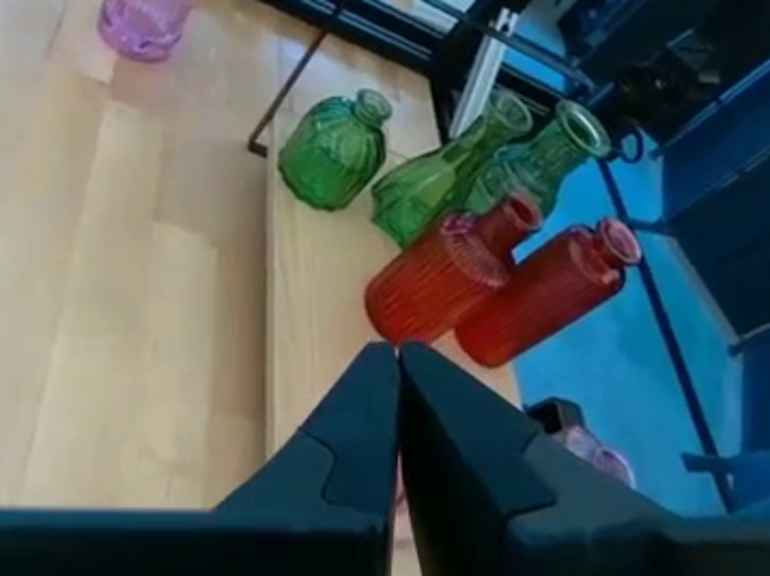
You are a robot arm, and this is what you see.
Q1. Whats the length of the red vase at (x=571, y=276)
A1. Approx. 13.5 cm

Q2. the red vase at (x=571, y=276) how wide
A2. Approx. 4.8 cm

Q3. How much distance separates the camera from the red vase at (x=571, y=276)?
A3. Approx. 43.2 cm

